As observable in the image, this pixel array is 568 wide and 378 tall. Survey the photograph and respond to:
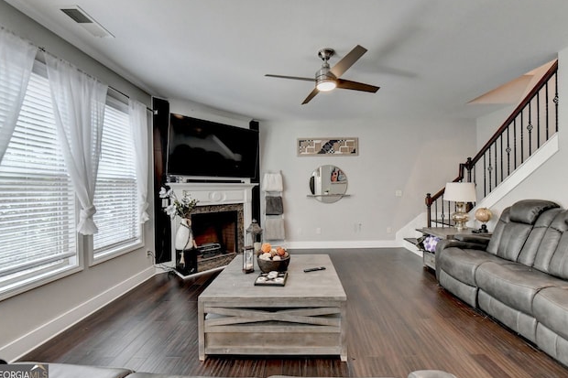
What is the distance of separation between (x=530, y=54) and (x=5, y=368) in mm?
4523

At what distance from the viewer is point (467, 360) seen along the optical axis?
6.03ft

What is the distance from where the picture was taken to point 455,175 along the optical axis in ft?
16.9

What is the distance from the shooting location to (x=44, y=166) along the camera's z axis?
221 centimetres

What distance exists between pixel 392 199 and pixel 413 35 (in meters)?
3.50

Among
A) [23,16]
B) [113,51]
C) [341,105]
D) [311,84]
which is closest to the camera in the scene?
[23,16]

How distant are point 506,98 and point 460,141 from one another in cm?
103

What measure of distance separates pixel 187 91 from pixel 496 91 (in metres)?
5.01

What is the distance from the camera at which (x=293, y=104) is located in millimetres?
4173

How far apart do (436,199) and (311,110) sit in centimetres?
293

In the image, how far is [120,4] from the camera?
189 centimetres

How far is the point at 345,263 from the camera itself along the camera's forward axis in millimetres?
4186

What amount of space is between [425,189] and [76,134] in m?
5.58

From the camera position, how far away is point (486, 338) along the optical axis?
2.10 metres

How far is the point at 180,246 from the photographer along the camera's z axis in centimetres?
367

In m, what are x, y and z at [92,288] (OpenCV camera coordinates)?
(-1.99, 1.04, 2.67)

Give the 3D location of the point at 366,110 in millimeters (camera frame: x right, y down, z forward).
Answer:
(1466, -1394, 4528)

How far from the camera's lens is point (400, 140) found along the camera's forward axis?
17.0ft

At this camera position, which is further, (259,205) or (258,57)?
(259,205)

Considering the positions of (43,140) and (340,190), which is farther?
(340,190)

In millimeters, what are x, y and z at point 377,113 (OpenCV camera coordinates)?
(1749, -1401, 4770)

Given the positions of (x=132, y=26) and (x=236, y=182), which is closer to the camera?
(x=132, y=26)

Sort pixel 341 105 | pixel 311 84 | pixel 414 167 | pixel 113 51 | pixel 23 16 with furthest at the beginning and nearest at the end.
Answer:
pixel 414 167
pixel 341 105
pixel 311 84
pixel 113 51
pixel 23 16
